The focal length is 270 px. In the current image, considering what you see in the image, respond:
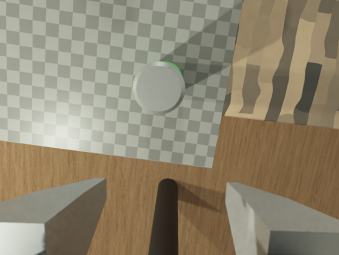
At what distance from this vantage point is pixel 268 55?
38.9 cm

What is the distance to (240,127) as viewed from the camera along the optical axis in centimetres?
114.9

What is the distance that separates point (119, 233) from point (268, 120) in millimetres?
1086

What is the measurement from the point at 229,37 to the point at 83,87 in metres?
0.224

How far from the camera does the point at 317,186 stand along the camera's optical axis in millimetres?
1206

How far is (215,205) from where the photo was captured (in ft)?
4.070

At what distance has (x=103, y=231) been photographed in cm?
128.6

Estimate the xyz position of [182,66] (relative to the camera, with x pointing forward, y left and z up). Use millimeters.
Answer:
(395, -19, 88)

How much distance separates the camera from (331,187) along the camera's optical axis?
47.46 inches

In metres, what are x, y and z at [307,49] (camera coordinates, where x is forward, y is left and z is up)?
(0.385, -0.199, 0.113)

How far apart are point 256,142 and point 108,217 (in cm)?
75.7

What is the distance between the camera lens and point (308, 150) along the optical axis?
1.166 meters

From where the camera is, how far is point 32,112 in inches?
16.45

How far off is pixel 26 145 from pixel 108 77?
0.963 meters

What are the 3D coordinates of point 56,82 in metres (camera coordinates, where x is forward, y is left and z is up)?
(0.406, 0.167, 0.067)

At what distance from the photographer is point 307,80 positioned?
15.57 inches

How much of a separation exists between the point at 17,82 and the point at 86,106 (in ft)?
0.346

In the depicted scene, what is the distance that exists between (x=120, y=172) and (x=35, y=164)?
1.241ft
